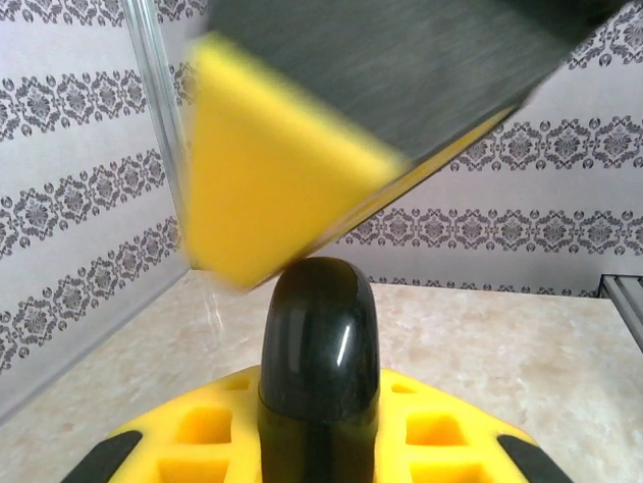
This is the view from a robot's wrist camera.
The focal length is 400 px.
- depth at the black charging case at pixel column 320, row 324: 6.3 cm
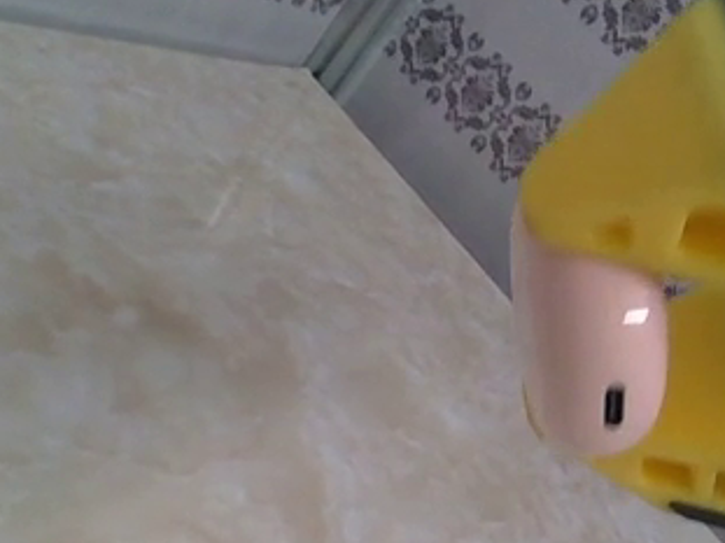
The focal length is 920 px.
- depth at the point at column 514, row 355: 63.6 cm
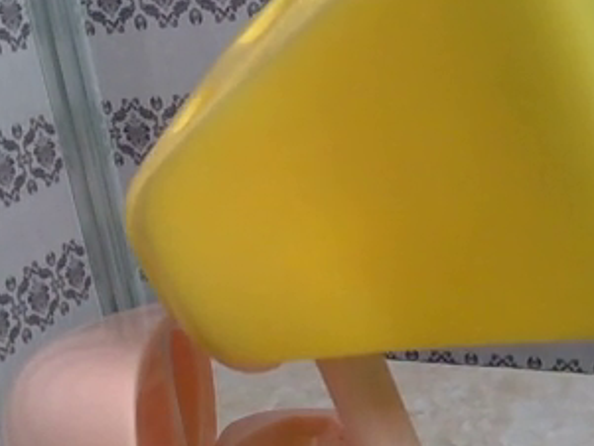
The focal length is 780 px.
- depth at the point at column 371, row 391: 7.2 cm
